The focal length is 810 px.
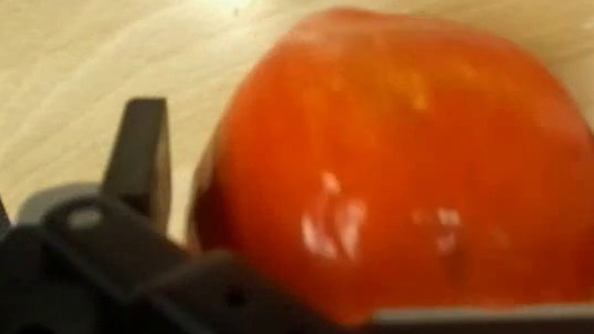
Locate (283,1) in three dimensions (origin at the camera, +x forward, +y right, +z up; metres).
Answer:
(0.205, -0.003, 0.042)

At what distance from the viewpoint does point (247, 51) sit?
214 mm

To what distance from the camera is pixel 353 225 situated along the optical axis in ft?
0.402

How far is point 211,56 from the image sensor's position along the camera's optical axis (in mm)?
218

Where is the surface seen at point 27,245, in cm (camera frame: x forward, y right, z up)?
(11.5, -3.8, -1.1)

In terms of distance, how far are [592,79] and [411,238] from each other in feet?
0.272

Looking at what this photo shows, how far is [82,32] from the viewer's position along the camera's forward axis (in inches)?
9.17

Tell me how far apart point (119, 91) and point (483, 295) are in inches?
5.61

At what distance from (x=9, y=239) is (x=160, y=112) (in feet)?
0.131

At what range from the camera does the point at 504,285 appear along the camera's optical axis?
0.124 m

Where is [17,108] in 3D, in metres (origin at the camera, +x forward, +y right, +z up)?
(0.252, -0.087, 0.018)

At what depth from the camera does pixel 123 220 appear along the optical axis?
0.373 feet

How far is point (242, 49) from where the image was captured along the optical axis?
0.703ft

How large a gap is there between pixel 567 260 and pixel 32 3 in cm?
17.3

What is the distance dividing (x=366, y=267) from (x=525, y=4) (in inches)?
3.51

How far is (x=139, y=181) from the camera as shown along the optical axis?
126 mm

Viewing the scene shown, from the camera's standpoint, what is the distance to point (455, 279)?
0.122m
